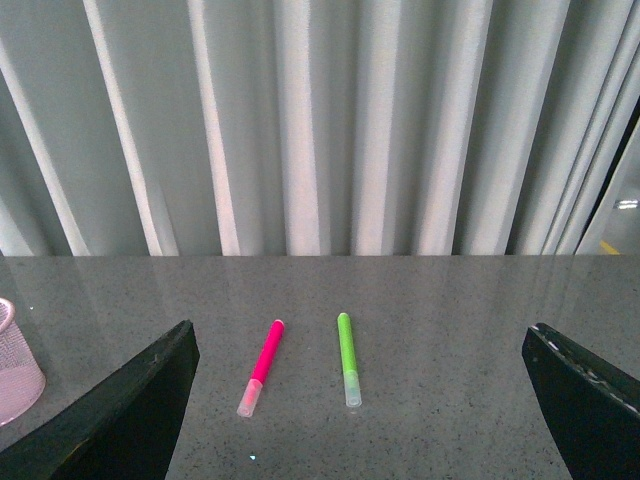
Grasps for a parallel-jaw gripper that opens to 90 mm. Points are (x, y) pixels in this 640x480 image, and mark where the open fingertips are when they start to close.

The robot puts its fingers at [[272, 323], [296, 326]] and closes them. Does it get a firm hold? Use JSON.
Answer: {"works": false, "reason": "slips"}

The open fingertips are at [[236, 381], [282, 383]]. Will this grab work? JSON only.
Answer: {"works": true}

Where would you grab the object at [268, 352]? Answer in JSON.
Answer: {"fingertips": [[251, 362], [281, 366]]}

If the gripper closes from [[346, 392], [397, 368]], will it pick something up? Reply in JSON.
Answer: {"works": false, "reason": "slips"}

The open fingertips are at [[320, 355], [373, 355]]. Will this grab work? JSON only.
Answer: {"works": true}

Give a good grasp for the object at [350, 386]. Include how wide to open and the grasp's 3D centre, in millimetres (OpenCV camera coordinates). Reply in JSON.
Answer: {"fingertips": [[330, 356], [363, 355]], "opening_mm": 38, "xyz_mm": [31, 129, 464]}

